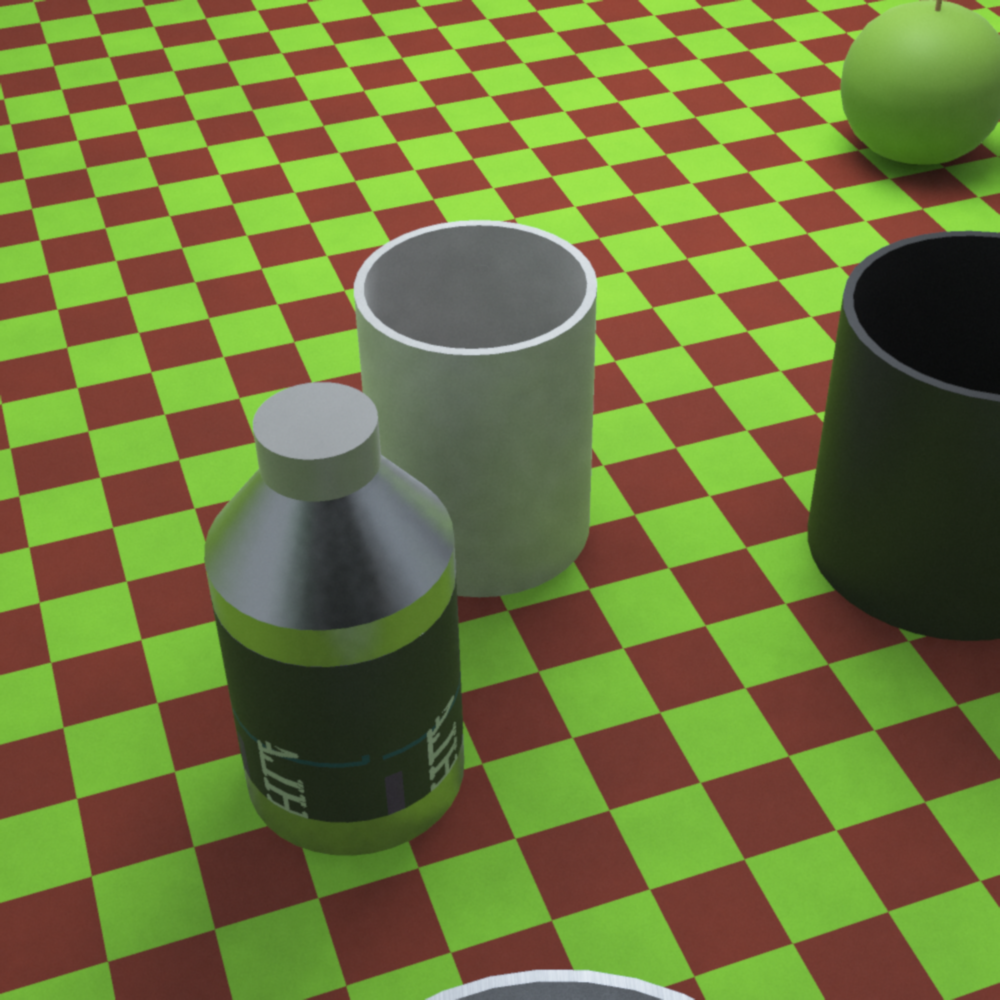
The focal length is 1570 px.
[request] I need the width of the bottle. Roughly is fine.
[reply] 6 centimeters
[request] If you measured straight from the mug at (487,402) to the bottle at (338,629) with a ruler, what would you get? Roughly is fine.
[reply] 11 centimeters
